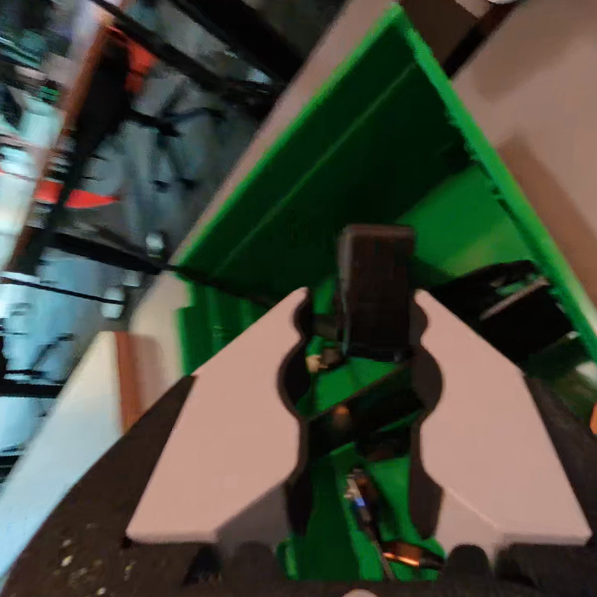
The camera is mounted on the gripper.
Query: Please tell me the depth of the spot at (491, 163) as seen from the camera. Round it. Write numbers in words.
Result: thirteen centimetres
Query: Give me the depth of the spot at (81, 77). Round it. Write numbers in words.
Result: one hundred thirty-six centimetres
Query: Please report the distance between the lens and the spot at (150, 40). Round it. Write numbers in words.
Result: one hundred thirty-three centimetres
